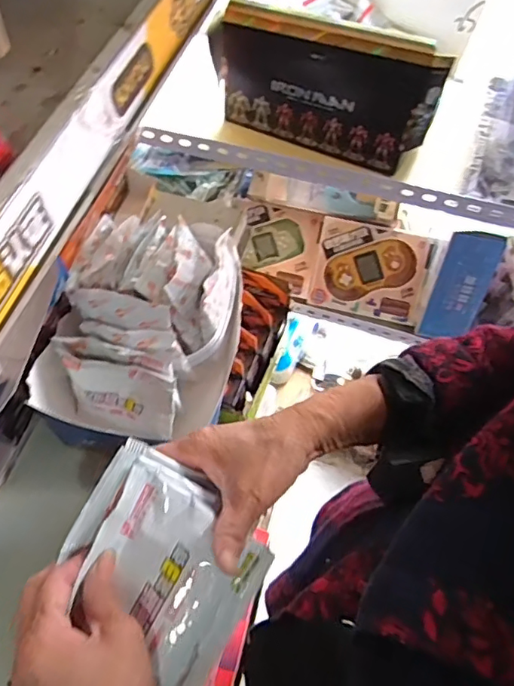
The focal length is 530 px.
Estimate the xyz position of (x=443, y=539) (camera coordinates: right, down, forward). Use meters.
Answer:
(0.075, 0.079, 0.234)

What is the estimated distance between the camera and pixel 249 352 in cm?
78.3

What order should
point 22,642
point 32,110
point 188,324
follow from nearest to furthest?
1. point 32,110
2. point 22,642
3. point 188,324

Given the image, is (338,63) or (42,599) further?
(338,63)

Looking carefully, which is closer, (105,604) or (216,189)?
(105,604)

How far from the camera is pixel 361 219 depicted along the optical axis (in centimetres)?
84.4

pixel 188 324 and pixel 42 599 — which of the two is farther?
pixel 188 324

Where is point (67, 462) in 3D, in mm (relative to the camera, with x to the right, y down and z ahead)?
(-184, 114, 523)

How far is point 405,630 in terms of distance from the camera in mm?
222

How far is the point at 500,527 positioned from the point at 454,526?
1.7cm

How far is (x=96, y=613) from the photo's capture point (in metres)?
0.309

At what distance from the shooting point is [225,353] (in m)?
0.539

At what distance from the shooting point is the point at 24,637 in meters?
0.291

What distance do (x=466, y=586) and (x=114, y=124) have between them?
246 mm

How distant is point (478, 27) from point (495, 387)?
0.517m

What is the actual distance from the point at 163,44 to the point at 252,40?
371 mm

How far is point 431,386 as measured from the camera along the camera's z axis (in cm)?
37.5

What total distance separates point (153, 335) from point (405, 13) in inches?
20.89

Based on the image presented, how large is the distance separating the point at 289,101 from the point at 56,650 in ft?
1.870

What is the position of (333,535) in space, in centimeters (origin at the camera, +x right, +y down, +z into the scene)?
(5.4, 13.6, 40.9)

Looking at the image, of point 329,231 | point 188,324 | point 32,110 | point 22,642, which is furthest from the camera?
point 329,231

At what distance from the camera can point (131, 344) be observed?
0.476 m

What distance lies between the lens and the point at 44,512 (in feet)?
1.670
